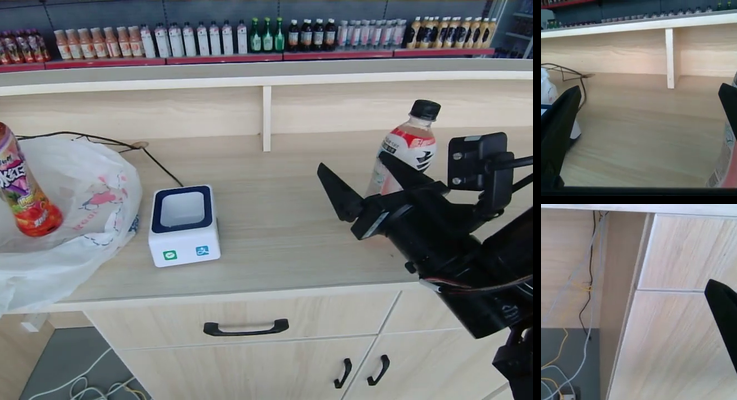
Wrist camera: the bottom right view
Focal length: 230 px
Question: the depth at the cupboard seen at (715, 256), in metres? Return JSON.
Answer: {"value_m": 0.337}

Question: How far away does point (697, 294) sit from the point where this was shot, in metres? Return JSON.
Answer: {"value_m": 0.393}

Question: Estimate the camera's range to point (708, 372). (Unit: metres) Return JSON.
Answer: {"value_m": 0.645}

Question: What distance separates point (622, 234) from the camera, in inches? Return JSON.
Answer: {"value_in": 18.9}

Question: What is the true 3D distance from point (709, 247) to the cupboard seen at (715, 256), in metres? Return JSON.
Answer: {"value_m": 0.021}

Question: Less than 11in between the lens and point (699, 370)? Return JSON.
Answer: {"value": false}

